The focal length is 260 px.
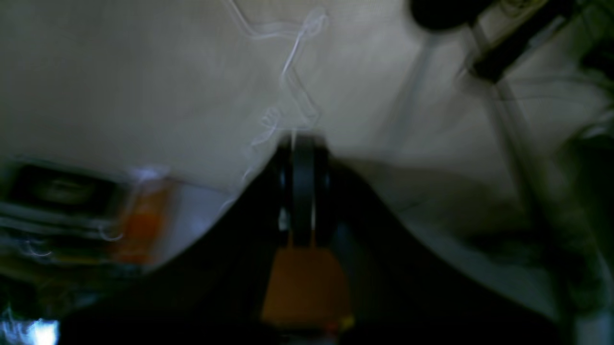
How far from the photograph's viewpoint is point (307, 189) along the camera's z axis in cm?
9.2
